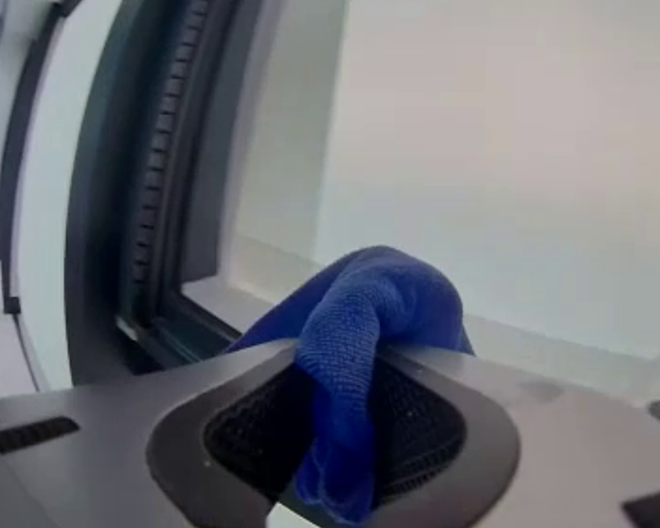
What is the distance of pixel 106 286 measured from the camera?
0.204 meters

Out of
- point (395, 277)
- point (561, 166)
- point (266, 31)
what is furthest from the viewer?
point (266, 31)

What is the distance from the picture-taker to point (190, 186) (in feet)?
0.672

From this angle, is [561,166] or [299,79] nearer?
[561,166]

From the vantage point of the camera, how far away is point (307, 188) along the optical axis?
21.6cm

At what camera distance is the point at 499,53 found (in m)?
0.138

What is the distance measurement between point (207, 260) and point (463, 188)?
0.209 meters

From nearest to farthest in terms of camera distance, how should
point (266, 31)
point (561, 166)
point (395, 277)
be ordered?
1. point (395, 277)
2. point (561, 166)
3. point (266, 31)

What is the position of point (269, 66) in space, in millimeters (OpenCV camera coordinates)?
(-58, -180, 219)

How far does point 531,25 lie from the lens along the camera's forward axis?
0.123 metres

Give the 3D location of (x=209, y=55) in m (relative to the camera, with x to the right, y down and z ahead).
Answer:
(-0.100, -0.162, 0.178)

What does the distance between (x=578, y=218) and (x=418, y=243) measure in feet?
0.331

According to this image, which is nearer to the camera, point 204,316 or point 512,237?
point 512,237

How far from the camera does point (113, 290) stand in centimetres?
20.9

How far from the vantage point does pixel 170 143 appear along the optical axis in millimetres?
187

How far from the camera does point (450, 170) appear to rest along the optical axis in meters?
0.166

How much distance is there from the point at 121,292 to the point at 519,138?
313mm

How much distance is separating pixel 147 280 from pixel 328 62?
230 mm

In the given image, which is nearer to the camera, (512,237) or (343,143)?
(512,237)

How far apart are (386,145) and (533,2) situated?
0.155m

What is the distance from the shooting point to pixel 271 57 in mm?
217

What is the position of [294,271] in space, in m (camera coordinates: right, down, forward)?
(-0.029, 0.006, 0.229)

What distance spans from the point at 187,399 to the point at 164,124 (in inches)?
7.84
